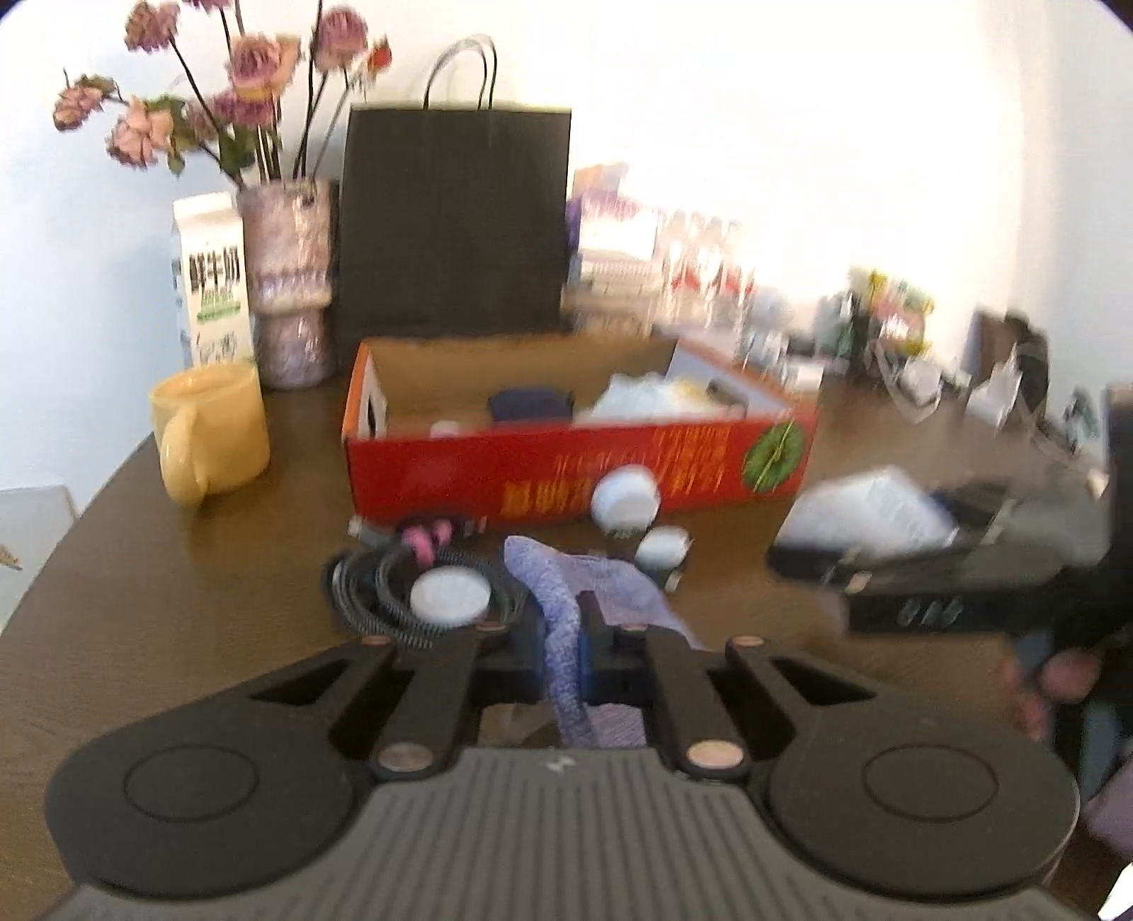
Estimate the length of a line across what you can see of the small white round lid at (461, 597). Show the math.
True span ≈ 4.1 cm
Endpoints: (410, 597), (491, 597)
Apparent span = 491 - 410 = 81 px
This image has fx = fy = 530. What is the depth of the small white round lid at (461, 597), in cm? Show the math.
Distance from the camera = focal length * true span / apparent span = 530 * 4.1 / 81 = 26.8 cm
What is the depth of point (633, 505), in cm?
32.0
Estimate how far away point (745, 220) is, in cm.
70.4
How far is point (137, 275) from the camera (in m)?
0.518
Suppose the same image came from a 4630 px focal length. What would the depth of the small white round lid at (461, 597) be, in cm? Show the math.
Distance from the camera = focal length * true span / apparent span = 4630 * 4.1 / 81 = 234.4 cm
